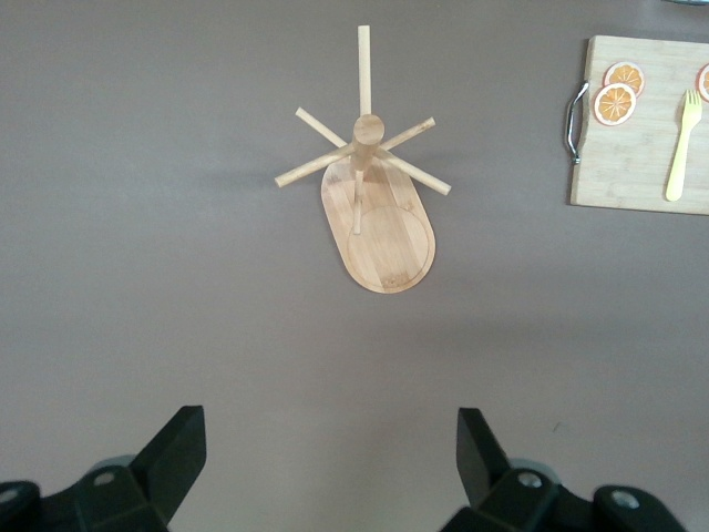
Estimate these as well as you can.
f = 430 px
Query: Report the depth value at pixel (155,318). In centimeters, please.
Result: 63.8
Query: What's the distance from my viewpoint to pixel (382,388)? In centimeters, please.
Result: 66.4
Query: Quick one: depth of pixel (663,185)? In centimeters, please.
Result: 62.9
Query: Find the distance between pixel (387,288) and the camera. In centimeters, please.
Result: 63.7
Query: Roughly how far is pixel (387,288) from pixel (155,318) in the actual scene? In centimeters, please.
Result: 34.8
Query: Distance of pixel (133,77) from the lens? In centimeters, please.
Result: 59.9
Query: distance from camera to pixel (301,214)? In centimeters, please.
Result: 63.0
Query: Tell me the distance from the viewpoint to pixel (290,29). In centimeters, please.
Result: 60.1
